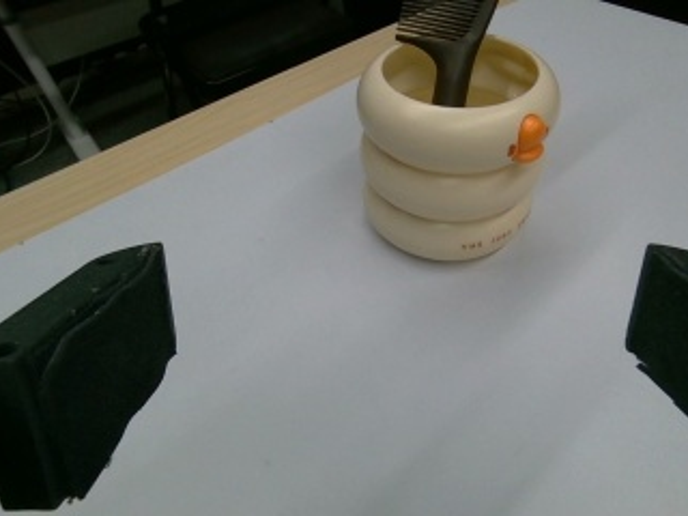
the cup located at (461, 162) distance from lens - 21.5 cm.
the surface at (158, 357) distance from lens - 8.8 cm.
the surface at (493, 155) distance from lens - 21.2 cm.
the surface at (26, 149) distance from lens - 156.5 cm.
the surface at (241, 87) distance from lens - 98.9 cm.
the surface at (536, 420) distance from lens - 21.1 cm.
